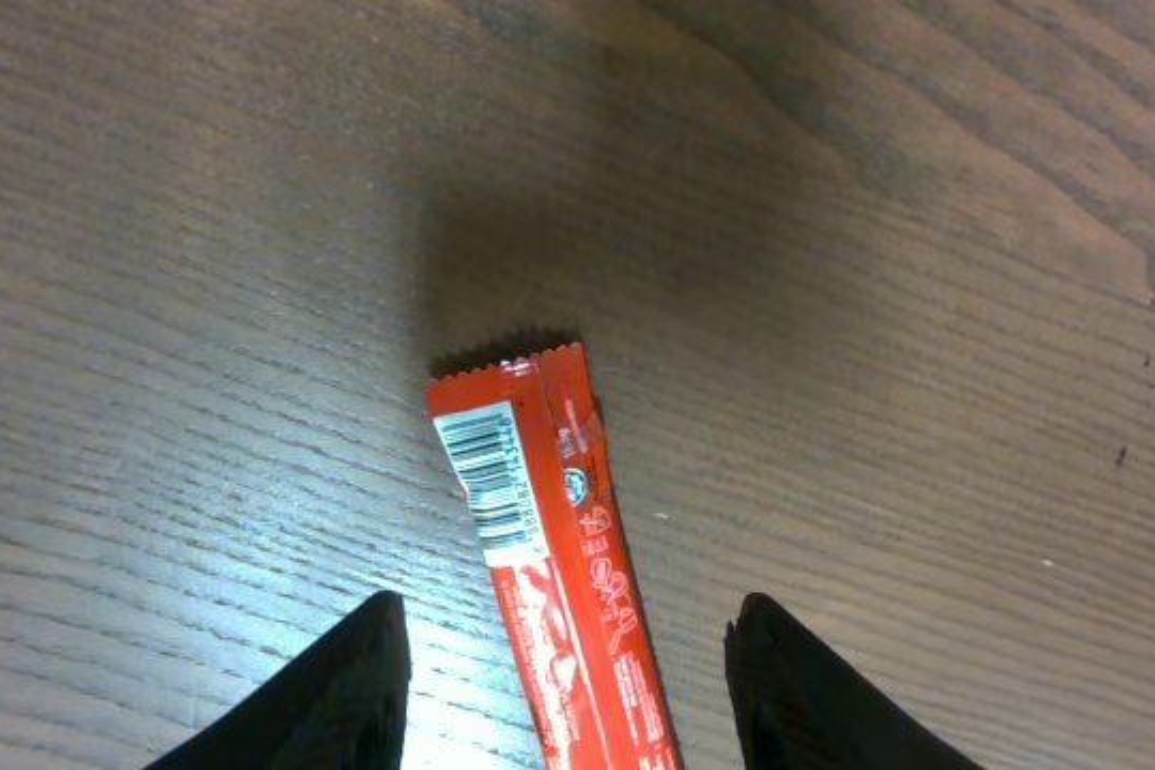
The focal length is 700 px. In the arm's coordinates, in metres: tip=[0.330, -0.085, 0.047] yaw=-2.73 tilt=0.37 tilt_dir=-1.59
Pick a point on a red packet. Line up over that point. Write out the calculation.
Red packet: pixel (512, 409)
Where the gripper would land: (520, 520)
Gap right in the image ≈ -0.002 m
Gap up in the image ≈ 0.023 m
Image right, in the arm's axes = (cos(yaw), sin(yaw)) = (cos(-2.73), sin(-2.73)) = (-0.916, -0.400)
Image up, in the arm's axes = (-sin(yaw), cos(yaw)) = (0.400, -0.916)
Move = gap right * image right + gap up * image up = -0.002 * (-0.916, -0.400) + 0.023 * (0.400, -0.916) = (0.011, -0.020) m
Target = tip + move = (0.330, -0.085) + (0.011, -0.020) = (0.341, -0.105) m
Length of the move = sqrt(0.011^2 + (-0.020)^2) = 0.023 m
Lined up before moving (within 0.02 m)? 0.023 >= 0.02, so no
